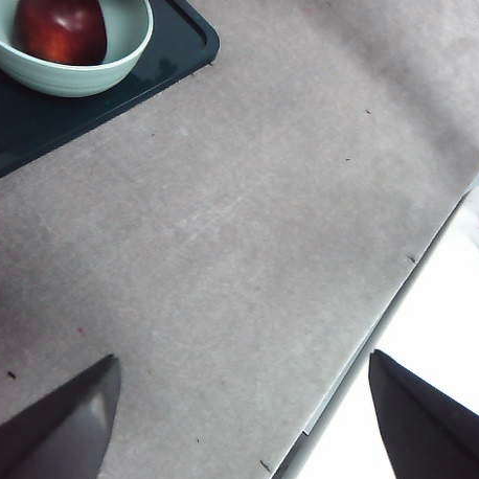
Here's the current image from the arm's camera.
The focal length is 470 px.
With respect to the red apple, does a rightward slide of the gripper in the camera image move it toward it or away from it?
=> away from it
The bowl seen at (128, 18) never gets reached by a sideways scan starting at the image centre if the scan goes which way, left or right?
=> right
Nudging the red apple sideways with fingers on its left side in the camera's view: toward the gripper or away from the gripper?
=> toward the gripper
